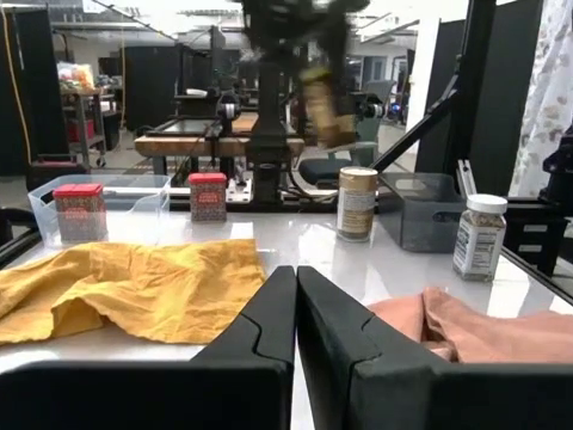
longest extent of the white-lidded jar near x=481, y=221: 11.2 centimeters
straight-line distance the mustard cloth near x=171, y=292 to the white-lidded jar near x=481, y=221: 38.9 centimeters
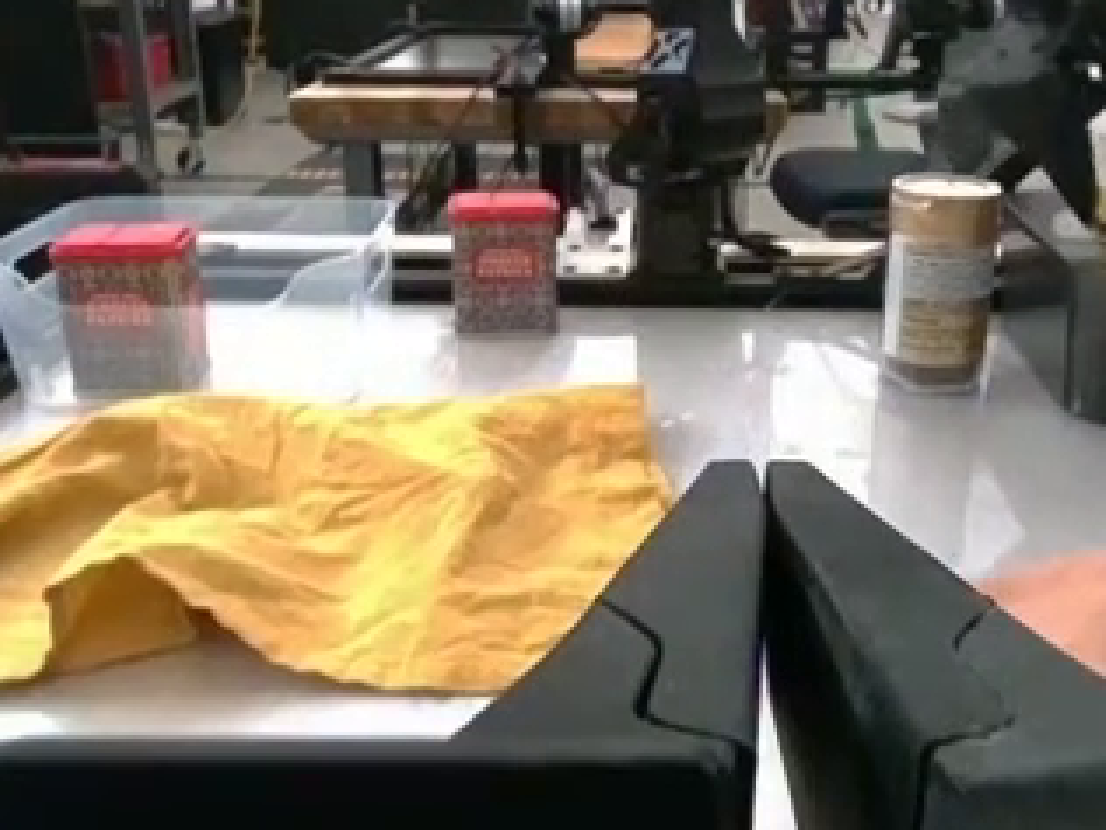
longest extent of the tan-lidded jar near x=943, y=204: 11.6 centimeters
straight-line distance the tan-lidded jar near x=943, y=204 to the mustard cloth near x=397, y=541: 32.5 centimeters
